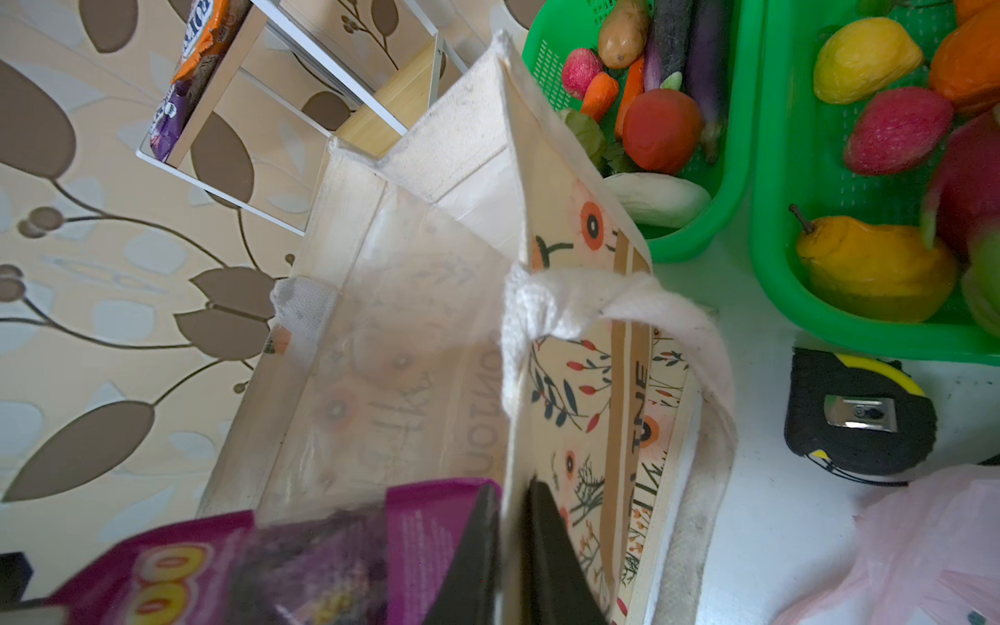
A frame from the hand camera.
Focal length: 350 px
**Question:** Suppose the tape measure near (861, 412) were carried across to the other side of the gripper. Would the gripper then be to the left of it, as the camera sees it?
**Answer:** No.

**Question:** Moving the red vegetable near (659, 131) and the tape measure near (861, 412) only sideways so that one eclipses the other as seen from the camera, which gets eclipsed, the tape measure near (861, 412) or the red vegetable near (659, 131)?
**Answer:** The red vegetable.

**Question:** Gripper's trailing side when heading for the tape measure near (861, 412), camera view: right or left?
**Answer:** Left.

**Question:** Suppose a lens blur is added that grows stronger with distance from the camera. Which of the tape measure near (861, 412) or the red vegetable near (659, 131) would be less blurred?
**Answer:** The tape measure.

